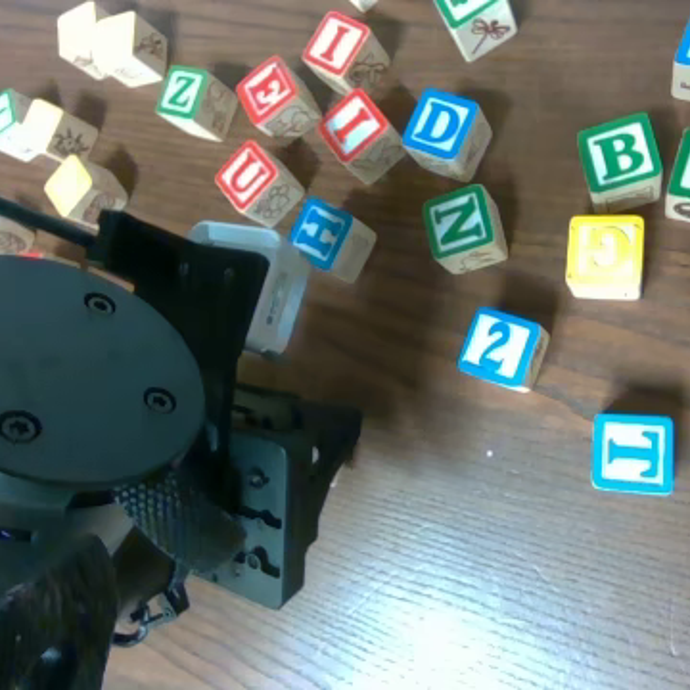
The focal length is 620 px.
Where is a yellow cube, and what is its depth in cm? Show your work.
Position in the image: (608, 236)
Endpoints: (604, 217), (604, 298)
Size in the image = 298 - 217 = 81 px
Physical size ~ 3.4 cm
Distance = focal length * physical size / size in the image = 620 * 3.4 / 81 = 26.0 cm
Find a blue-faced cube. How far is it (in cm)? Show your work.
Position in the image: (633, 437)
Endpoints: (595, 454), (673, 454)
Size in the image = 673 - 595 = 78 px
Physical size ~ 2.9 cm
Distance = focal length * physical size / size in the image = 620 * 2.9 / 78 = 23.1 cm
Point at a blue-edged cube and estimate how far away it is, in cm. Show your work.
Position in the image: (330, 238)
Endpoints: (296, 222), (366, 257)
Size in the image = sqrt((366 - 296)**2 + (257 - 222)**2) = 78 px
Physical size ~ 4.0 cm
Distance = focal length * physical size / size in the image = 620 * 4.0 / 78 = 31.8 cm
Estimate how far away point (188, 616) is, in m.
0.343
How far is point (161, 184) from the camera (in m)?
0.390
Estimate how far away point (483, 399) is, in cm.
30.0
